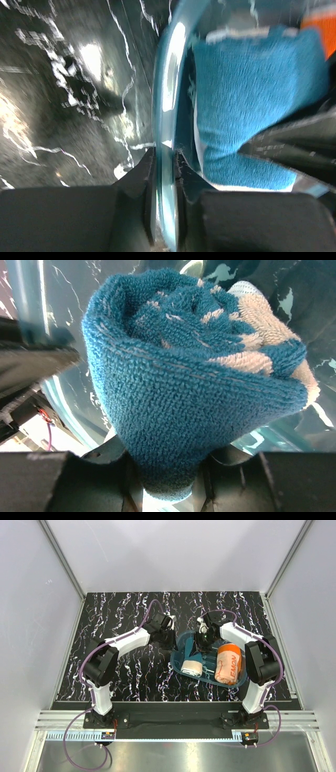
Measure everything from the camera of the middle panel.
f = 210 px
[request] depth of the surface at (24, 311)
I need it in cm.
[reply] around 28.1 cm
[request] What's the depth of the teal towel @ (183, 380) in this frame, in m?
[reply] around 0.059 m
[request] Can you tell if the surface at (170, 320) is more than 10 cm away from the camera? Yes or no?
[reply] no
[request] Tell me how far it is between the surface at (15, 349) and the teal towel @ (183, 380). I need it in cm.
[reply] around 11.1 cm
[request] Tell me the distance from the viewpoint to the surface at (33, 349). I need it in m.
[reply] around 0.123 m
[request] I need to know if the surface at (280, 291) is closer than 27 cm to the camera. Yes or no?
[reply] yes
